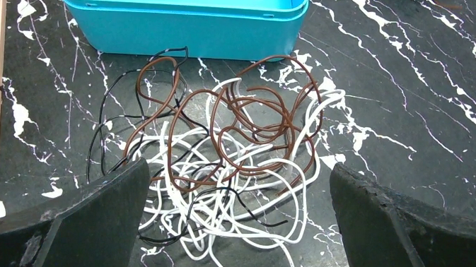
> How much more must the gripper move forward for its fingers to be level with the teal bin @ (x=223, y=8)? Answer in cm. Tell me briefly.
Around 12.2cm forward.
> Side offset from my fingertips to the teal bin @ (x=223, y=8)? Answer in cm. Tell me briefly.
My estimate is 1.0cm to the left.
